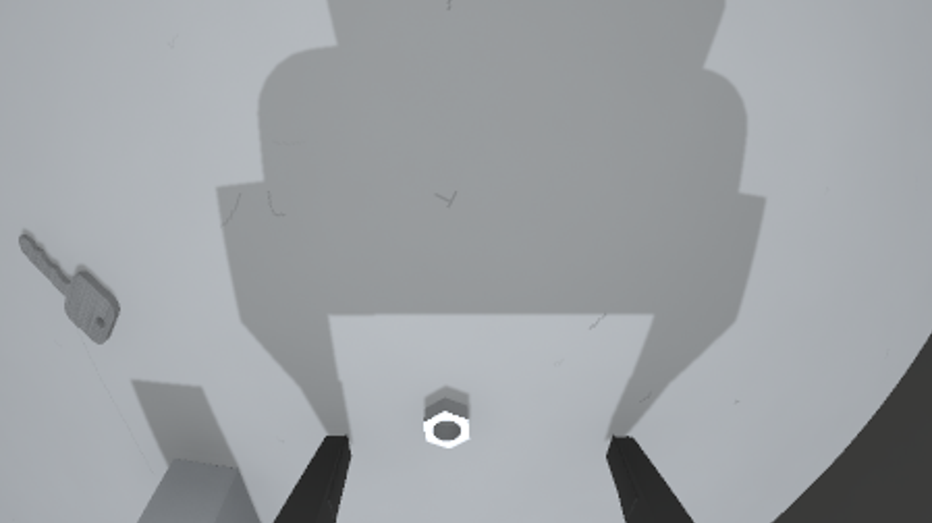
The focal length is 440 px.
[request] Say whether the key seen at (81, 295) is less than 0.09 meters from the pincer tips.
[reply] no
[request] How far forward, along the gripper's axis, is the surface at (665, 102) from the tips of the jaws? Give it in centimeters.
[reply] 0.6 centimeters forward.
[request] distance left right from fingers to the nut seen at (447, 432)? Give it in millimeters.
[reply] Around 11 millimeters to the left.
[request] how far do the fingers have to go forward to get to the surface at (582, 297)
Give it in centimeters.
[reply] 0.5 centimeters along the approach axis.
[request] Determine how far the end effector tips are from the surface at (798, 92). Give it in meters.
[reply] The fingertips are 0.143 meters from the surface at (798, 92).
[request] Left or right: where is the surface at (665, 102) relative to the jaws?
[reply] Pretty sure it's right.
